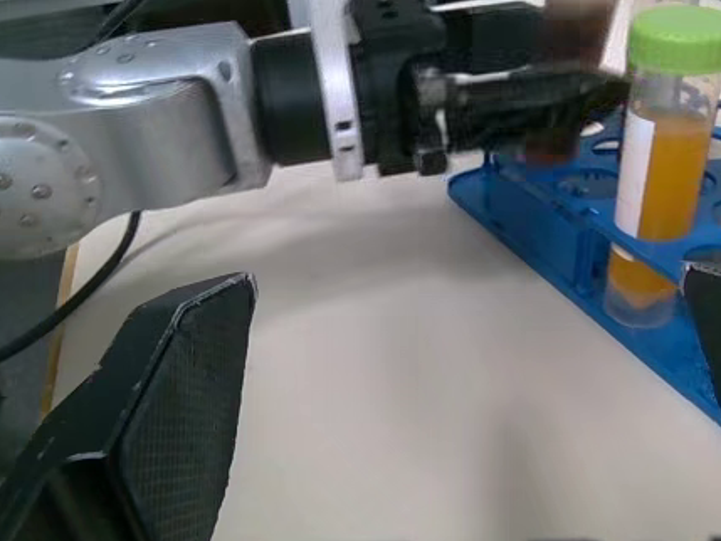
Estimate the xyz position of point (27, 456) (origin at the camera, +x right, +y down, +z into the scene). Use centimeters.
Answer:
(-3.1, 1.7, 6.3)

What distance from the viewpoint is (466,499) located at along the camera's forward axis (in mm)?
199

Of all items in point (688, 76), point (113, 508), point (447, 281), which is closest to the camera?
point (113, 508)

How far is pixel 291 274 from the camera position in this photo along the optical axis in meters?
0.31

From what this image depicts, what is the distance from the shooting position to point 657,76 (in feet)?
0.64

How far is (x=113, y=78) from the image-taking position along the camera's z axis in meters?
0.22

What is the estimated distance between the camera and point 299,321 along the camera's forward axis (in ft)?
0.91

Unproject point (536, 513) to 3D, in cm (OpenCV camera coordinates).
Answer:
(5.2, 7.2, 19.1)

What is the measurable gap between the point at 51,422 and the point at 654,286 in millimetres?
210

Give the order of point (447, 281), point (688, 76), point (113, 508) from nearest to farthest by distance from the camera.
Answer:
point (113, 508) < point (688, 76) < point (447, 281)

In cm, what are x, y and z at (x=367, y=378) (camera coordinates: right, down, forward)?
(0.3, 4.0, 24.5)

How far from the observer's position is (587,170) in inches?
10.33

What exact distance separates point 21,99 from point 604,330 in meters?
0.22

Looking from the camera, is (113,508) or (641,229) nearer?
(113,508)

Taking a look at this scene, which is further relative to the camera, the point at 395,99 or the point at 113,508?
the point at 395,99

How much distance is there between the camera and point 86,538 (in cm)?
6.3

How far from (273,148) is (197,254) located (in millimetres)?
106

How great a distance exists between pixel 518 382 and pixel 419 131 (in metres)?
0.10

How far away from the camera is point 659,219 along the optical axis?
219 millimetres

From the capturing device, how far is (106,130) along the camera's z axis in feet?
0.71

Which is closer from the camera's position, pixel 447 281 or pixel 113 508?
pixel 113 508

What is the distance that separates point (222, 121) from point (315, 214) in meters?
0.12
